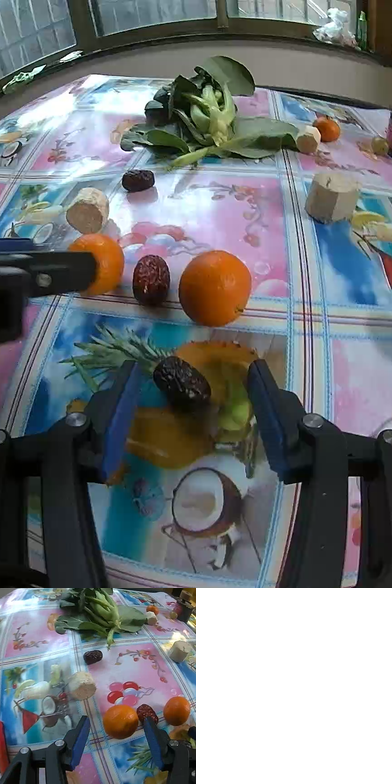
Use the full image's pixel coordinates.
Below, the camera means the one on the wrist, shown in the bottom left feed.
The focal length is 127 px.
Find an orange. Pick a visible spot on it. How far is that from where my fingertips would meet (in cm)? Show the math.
Where the fingertips would meet: at (116, 718), depth ≈ 13.1 cm
Orange: at (120, 721), depth ≈ 10.9 cm
Forward = object depth − fingertip depth = 10.9 − 13.1 = -2.2 cm
Right of the fingertips ≈ 0.4 cm
Down from the fingertips ≈ -0.3 cm
Straight-line distance = √(forward² + right² + down²) = √((-2.2)² + 0.4² + (-0.3)²) = 2.3 cm
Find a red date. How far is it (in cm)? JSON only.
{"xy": [147, 711], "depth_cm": 13.6}
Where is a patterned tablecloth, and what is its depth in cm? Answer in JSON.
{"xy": [36, 633], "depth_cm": 18.3}
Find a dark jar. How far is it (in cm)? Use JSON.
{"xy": [183, 606], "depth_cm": 25.6}
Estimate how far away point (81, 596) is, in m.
0.19
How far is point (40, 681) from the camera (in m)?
0.15
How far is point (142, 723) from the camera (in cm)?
13.7
